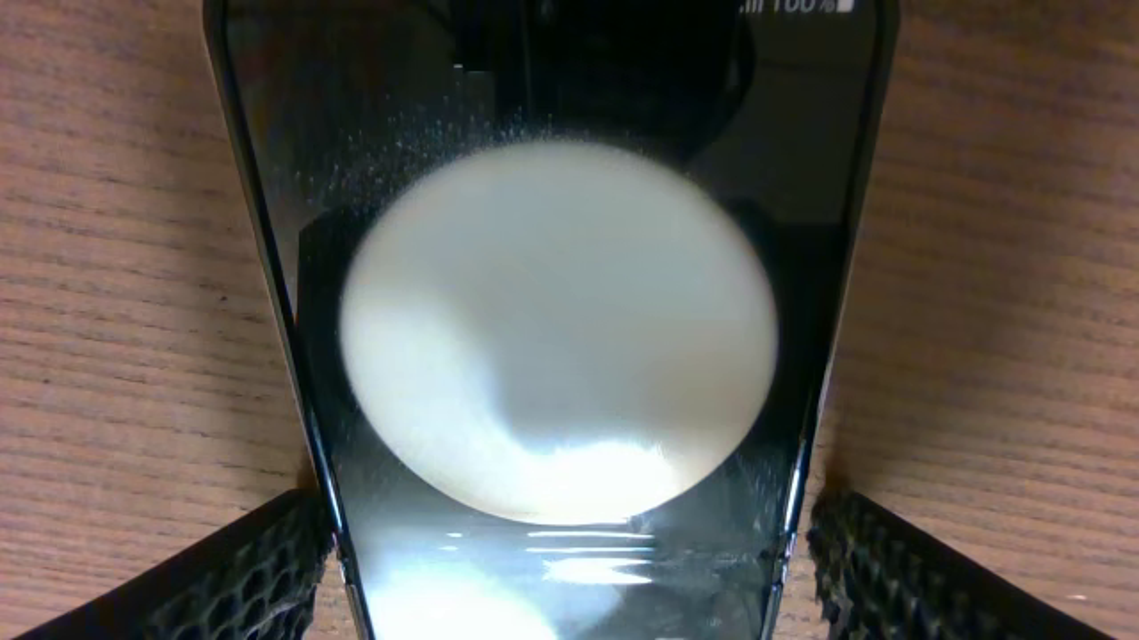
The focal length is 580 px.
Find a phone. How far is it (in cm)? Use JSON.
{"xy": [374, 88], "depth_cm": 6.1}
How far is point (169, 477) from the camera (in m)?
0.092
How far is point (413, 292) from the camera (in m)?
0.069
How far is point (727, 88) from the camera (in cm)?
6.1
